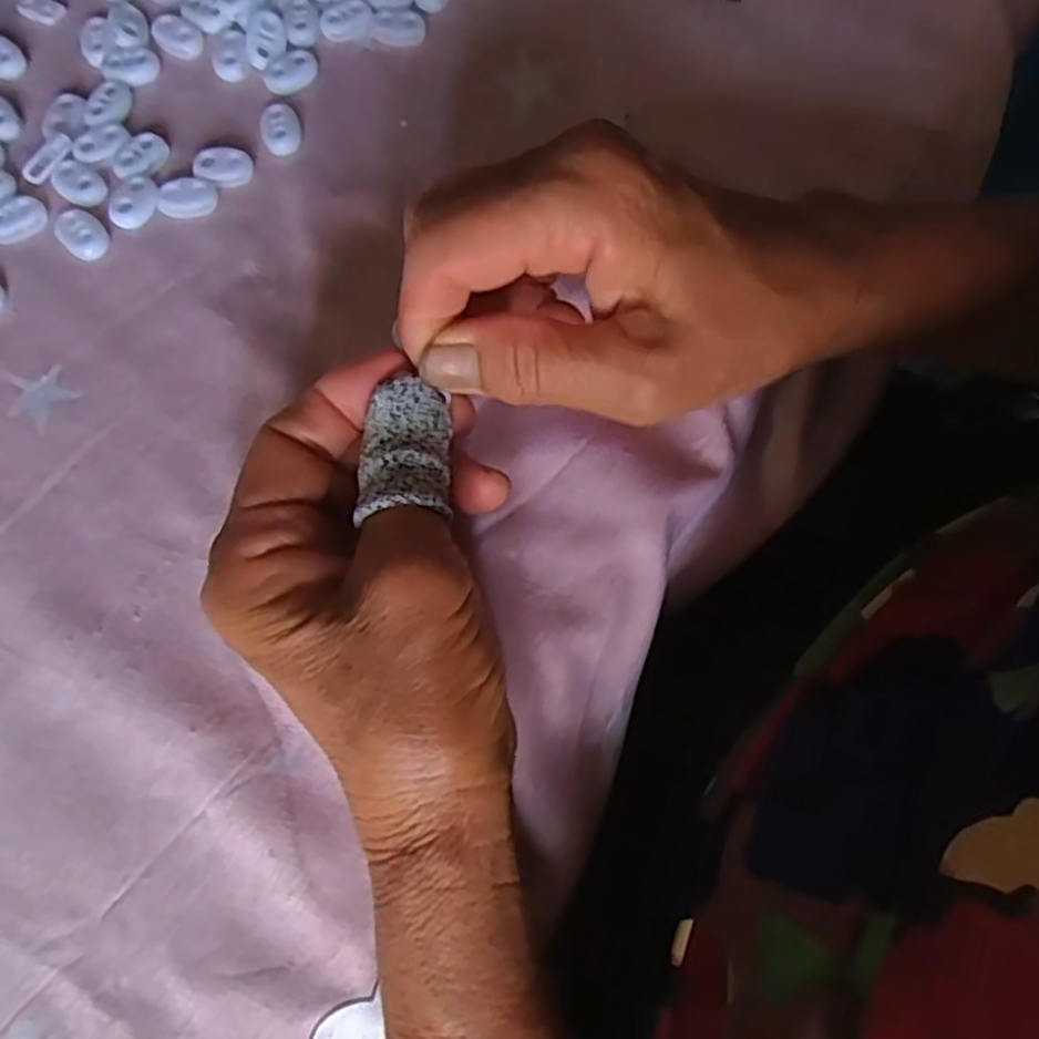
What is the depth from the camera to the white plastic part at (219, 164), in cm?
29.1
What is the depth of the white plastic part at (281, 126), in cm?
29.6
